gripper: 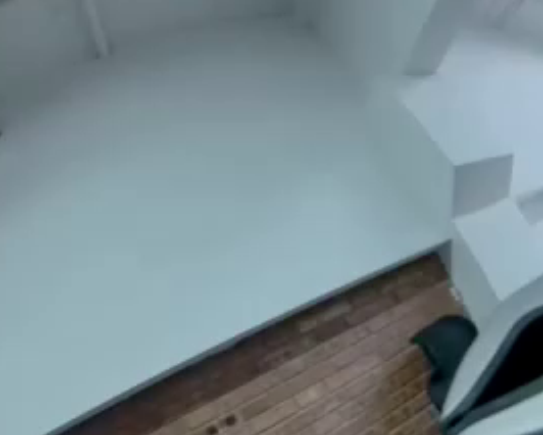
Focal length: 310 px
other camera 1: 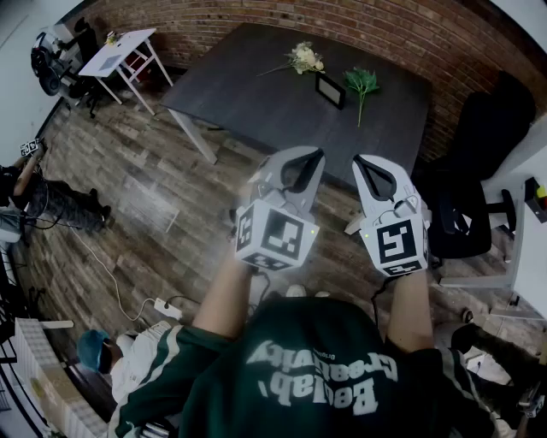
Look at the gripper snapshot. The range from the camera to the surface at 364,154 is 135 centimeters.
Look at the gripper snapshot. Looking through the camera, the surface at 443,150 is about 110 centimeters away.
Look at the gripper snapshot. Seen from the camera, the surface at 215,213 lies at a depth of 115 centimeters.
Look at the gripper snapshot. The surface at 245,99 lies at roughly 147 centimeters from the camera.
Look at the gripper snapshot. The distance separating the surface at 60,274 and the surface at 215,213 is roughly 59 centimeters.
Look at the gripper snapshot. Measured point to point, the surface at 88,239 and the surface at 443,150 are 132 centimeters apart.
